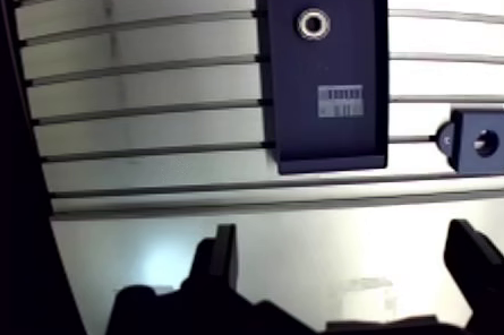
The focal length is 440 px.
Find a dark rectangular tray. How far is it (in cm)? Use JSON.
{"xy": [293, 125], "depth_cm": 48.4}
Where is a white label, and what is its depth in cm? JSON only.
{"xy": [341, 100], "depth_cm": 47.4}
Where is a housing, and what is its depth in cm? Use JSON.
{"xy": [503, 153], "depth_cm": 48.2}
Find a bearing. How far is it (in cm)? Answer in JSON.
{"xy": [313, 24], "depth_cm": 43.8}
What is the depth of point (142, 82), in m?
0.467
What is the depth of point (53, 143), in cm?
49.1
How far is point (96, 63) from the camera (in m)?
0.456
